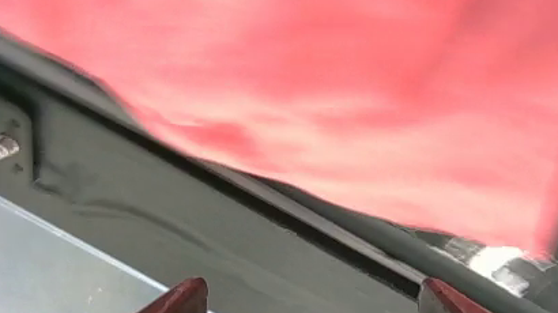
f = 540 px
Left/right offset of the pink cloth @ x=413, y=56 with respect to the end effector, in centimeters? Use a full sentence.
=> The off-center distance of the pink cloth from the gripper centerline is 3.3 cm to the right.
How far ahead of your fingertips is the pink cloth, counting only the way the gripper faces, in centimeters? Use a full sentence.
=> Along the gripper's pointing direction, the pink cloth lies ahead of the fingertips by 6.9 cm.
